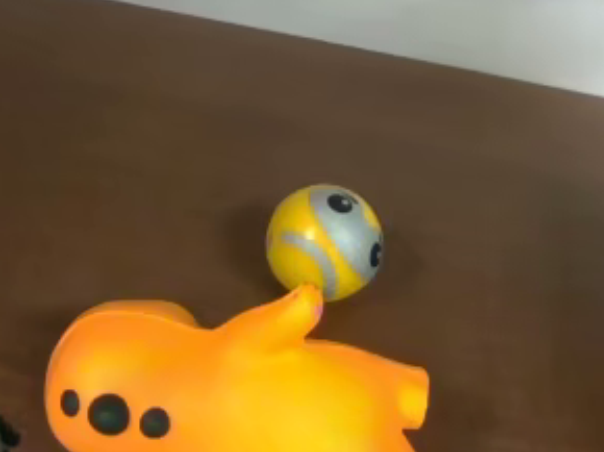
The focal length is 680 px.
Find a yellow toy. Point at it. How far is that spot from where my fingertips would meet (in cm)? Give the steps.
Where the fingertips would meet: pixel (323, 422), depth ≈ 9.5 cm
Yellow toy: pixel (259, 413), depth ≈ 22.2 cm
Ahead = object depth - fingertip depth = 22.2 - 9.5 = 12.7 cm
Right of the fingertips ≈ -2.2 cm
Down from the fingertips ≈ 4.2 cm
Distance = √(ahead² + right² + down²) = √(12.7² + (-2.2)² + 4.2²) = 13.6 cm
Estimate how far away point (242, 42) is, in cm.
60.0
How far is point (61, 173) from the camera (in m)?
0.408
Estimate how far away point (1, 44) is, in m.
0.539
